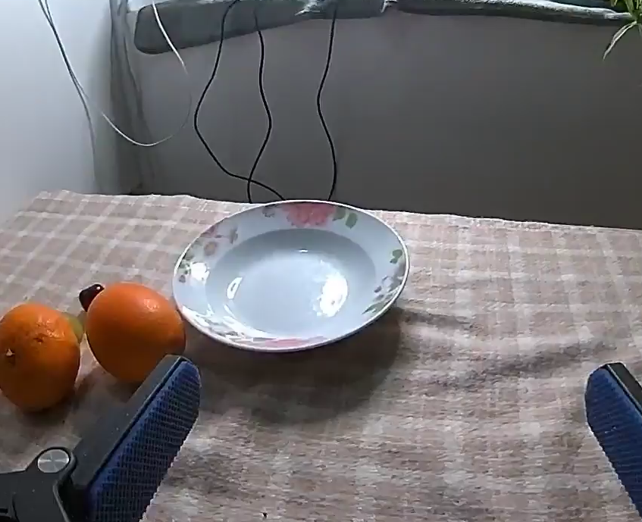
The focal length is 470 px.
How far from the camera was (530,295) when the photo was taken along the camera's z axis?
0.346 meters

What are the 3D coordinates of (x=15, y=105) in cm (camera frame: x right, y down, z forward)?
(-42.6, -19.8, 51.3)

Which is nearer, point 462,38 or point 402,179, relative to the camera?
point 462,38

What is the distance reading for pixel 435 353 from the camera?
0.307m

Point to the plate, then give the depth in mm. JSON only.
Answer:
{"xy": [291, 274], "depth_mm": 379}

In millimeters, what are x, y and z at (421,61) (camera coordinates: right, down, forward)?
(139, -286, 616)

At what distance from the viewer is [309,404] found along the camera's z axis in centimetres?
28.4

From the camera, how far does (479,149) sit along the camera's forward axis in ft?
2.222

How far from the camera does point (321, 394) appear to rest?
0.290 meters

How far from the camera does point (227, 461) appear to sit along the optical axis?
0.822 ft

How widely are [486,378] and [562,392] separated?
0.172ft

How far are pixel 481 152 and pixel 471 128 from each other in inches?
1.74

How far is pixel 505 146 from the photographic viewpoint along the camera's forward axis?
664 mm

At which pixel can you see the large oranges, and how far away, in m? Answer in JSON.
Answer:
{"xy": [33, 354], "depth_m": 0.261}

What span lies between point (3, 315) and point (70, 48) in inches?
17.47

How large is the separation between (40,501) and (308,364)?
0.839 ft

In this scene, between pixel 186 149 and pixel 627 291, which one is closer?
pixel 627 291

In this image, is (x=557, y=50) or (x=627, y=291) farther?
(x=557, y=50)

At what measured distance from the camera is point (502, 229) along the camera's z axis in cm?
42.4
